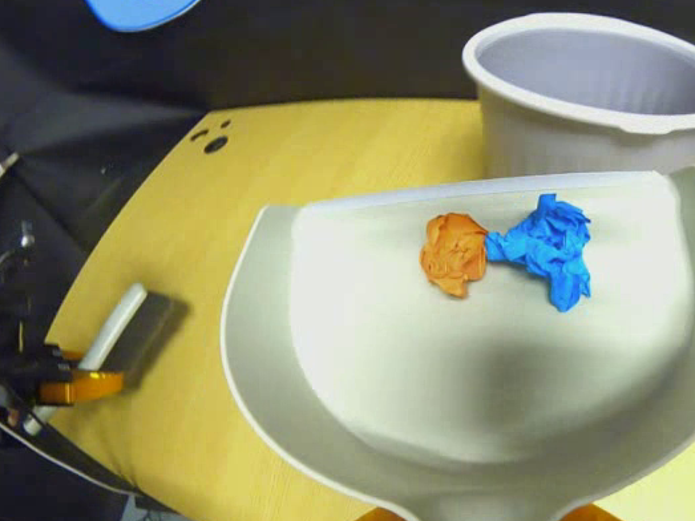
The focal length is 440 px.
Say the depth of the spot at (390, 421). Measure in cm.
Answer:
15 centimetres
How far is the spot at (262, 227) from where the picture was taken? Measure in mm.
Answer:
192 millimetres
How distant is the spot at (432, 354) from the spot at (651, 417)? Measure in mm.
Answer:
87 millimetres
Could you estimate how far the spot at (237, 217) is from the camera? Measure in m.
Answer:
0.43 metres
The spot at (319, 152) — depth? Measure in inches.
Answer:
18 inches
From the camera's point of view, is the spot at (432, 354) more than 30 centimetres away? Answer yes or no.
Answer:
no
